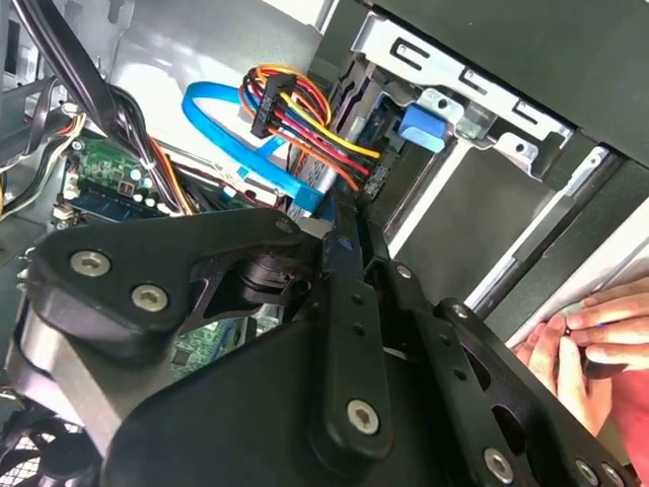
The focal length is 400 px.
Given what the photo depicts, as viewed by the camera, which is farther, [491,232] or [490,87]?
[491,232]

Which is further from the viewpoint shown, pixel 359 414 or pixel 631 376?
pixel 631 376

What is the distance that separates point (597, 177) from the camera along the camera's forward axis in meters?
0.145

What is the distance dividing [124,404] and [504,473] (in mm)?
61

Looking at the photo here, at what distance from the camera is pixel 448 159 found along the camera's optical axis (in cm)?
15.5

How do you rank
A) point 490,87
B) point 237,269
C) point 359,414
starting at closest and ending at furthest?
point 359,414
point 237,269
point 490,87

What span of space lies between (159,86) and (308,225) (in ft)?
0.708

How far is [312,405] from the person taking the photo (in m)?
0.066

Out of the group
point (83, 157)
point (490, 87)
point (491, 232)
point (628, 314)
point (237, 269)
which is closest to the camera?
point (237, 269)

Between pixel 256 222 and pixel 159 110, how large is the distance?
0.755ft

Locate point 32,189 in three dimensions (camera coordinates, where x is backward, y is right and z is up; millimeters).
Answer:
(-292, -213, 39)

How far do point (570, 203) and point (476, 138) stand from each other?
0.044 m

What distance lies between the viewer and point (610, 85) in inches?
4.93

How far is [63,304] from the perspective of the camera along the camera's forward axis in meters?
0.063

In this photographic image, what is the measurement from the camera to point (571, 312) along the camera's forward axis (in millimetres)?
397

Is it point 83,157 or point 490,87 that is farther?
point 83,157

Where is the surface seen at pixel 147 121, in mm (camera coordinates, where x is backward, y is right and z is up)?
(-294, -129, 89)

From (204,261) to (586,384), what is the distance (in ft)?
1.405

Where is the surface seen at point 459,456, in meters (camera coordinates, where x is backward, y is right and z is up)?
(-0.065, 0.022, -0.035)

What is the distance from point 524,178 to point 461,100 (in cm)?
6.9

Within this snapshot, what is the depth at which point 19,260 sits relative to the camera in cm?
29.5

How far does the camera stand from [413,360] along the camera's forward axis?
91mm

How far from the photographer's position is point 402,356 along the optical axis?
0.302 feet
